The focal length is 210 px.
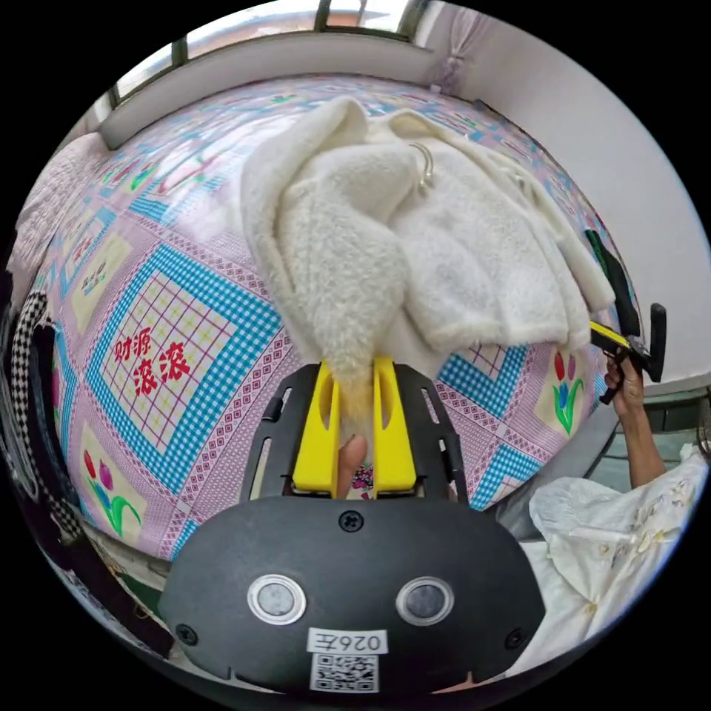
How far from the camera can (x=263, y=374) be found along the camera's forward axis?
0.601ft

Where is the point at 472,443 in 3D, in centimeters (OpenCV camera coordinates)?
(12.5, 8.9, 20.0)

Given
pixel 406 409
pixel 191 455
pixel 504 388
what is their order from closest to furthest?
pixel 406 409
pixel 191 455
pixel 504 388

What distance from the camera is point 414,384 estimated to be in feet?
0.333

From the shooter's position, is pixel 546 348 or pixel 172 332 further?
pixel 546 348

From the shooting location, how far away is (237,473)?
0.162 m

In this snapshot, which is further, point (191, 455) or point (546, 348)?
point (546, 348)

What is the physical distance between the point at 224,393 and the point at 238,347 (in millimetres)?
46

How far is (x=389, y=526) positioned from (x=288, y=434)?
0.050 m

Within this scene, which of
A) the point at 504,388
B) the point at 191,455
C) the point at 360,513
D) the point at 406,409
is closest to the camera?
the point at 360,513

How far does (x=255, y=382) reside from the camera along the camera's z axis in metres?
0.181

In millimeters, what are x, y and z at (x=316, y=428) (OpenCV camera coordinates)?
(-17, 26, 80)

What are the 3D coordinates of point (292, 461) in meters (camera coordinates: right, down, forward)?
(-0.024, 0.035, 0.068)

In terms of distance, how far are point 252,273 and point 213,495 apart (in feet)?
0.766

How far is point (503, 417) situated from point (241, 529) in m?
0.271

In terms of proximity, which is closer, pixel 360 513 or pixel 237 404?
pixel 360 513

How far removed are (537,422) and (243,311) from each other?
390mm

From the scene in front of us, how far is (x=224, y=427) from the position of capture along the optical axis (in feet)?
0.552

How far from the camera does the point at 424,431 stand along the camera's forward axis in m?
0.079

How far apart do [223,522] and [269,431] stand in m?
0.040

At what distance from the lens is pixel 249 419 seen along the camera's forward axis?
0.175 meters

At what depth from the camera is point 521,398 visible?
0.222 m

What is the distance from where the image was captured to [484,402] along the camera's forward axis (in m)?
0.212
